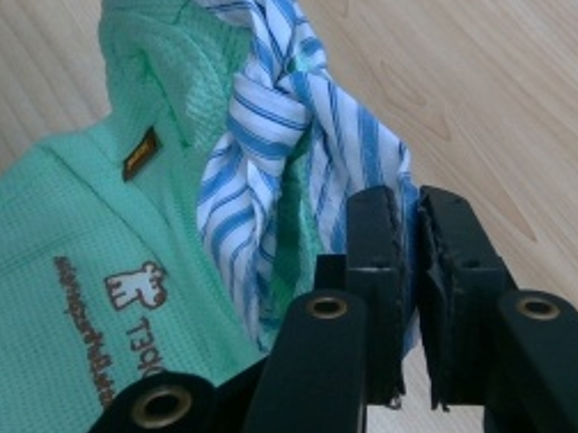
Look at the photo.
Am I right that the spot at pixel <108, 124> is closer to the camera than the spot at pixel <246, 303>, or not? Answer: no
Am I right that the spot at pixel <388, 106> is closer to the camera than the spot at pixel <414, 225>, or not? Answer: no
How far back from the lens is the spot at pixel <560, 234>? Answer: approx. 25.0 cm
What is the depth value of the spot at pixel <521, 278>? Answer: approx. 23.9 cm
Please tell me the depth of the spot at pixel <129, 241> as seen from the camera. Answer: approx. 23.1 cm
